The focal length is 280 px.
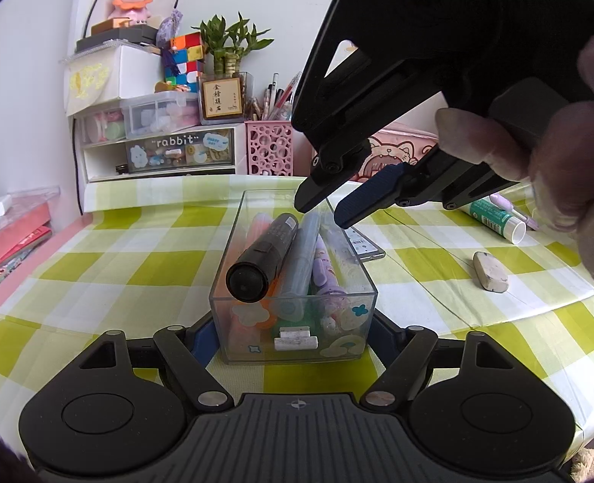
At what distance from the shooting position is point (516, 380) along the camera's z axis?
0.176 feet

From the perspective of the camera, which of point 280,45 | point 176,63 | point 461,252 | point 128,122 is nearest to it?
point 461,252

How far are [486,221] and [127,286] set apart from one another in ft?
1.269

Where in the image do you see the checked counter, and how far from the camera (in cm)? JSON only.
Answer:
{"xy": [109, 266], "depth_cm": 21.0}

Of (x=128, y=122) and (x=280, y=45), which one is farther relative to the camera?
(x=280, y=45)

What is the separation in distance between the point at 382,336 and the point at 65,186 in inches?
24.13

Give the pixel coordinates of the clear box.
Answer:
(238,354)

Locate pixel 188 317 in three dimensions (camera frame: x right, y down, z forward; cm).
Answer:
(-6.7, 4.7, 16.3)

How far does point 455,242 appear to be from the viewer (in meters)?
0.263

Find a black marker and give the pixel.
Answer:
(265,255)

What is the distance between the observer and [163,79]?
35.0cm

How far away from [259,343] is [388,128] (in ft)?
1.181

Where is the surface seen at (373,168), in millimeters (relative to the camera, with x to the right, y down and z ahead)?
(113, -107, 400)

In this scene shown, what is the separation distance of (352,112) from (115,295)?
194 mm

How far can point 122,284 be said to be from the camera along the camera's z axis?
18.9cm

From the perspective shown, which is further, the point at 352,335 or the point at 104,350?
the point at 352,335

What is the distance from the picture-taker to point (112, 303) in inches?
6.61

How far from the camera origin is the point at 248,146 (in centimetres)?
40.3

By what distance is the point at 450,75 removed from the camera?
69 millimetres

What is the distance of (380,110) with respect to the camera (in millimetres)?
88

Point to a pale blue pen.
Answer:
(301, 266)
